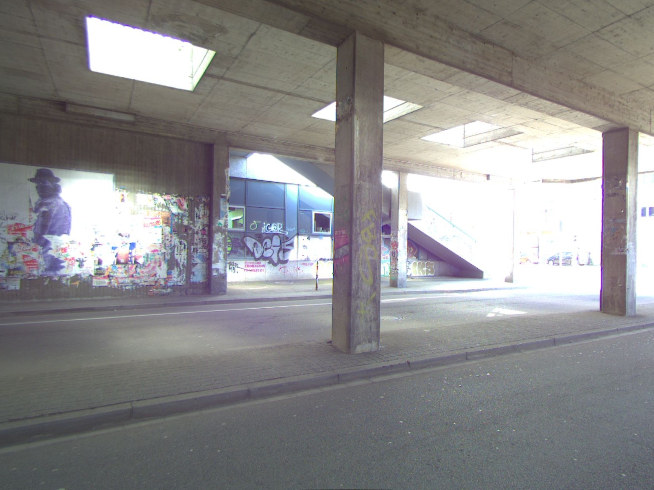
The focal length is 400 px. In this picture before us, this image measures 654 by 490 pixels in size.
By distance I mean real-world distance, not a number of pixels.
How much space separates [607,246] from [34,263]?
1388cm

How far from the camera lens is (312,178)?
16.2 metres

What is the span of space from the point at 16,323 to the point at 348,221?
269 inches

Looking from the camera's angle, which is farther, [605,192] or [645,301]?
[645,301]

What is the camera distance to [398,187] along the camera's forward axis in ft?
52.0

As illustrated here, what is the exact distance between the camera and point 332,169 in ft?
18.2

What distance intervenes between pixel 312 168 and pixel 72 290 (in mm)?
8455

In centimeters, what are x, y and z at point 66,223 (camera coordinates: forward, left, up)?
(1092, 676, 54)

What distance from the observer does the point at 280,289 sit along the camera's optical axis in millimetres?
13507

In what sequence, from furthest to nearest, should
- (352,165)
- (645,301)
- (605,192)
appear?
1. (645,301)
2. (605,192)
3. (352,165)

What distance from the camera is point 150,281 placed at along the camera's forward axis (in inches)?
467

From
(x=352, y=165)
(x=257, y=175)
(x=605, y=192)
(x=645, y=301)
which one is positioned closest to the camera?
(x=352, y=165)

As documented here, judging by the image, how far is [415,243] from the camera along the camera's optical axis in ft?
68.6

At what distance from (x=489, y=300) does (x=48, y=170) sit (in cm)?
1228

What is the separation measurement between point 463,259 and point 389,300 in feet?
34.5

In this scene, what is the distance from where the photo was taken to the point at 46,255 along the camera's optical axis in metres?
10.7

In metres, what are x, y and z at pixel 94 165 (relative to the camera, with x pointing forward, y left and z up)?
(11.19, 6.21, 2.06)

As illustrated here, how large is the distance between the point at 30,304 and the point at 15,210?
2324mm

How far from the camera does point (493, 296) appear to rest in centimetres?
1258

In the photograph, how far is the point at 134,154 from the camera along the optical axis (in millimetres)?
11669

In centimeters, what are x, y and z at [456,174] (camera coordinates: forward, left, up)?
(1736, -570, 300)

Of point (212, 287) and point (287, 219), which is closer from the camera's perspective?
point (212, 287)

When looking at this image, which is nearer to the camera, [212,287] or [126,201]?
[126,201]
